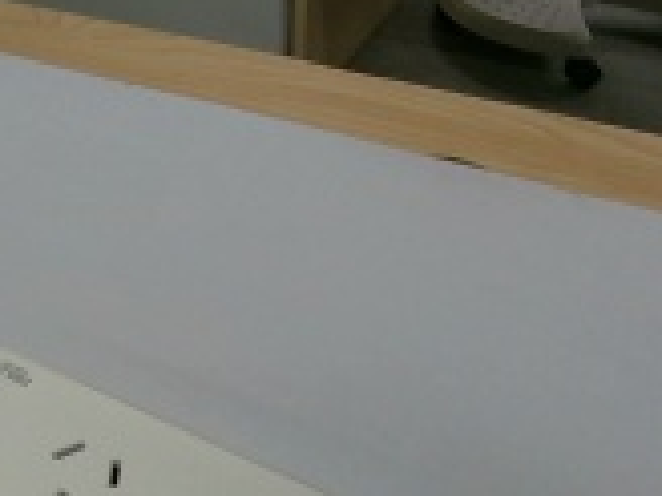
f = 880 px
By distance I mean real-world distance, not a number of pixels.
Can you estimate how far point (563, 373) is from point (409, 373)? Roughly is fine. Approximately 45 mm
How far are point (579, 252) and point (18, 98) from each other? Roughly is fine. Approximately 248 mm
Judging by depth only, is point (240, 473) nearer to the viewer than point (18, 98)? Yes
What distance separates point (341, 163) from the camera? Roughly is fine. Approximately 356 mm
Camera distance of point (409, 373)? Roughly is fine. Approximately 266 mm
what's the gap in depth from point (563, 373) to point (333, 78)
Roughly is fine. Approximately 178 mm
Estimate the distance that separates point (341, 163) and point (333, 78). Roughly is fine. Approximately 106 mm
